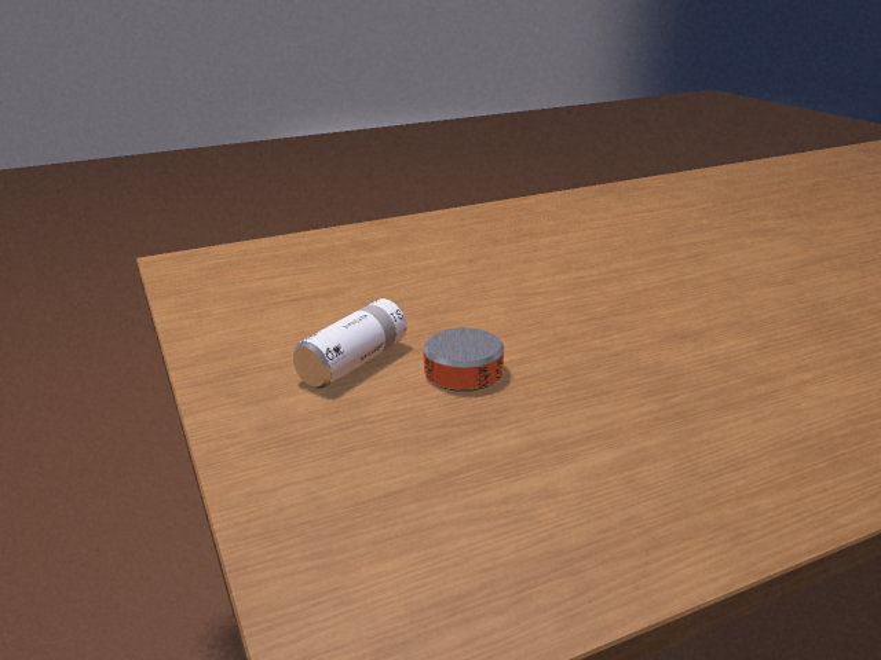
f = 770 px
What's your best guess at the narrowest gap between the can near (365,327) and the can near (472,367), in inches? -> 1.7
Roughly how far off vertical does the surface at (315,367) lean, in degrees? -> 1
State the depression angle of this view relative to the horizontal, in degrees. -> 26
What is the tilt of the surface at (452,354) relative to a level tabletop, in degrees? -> 1
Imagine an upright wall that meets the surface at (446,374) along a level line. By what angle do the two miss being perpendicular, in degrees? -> 90
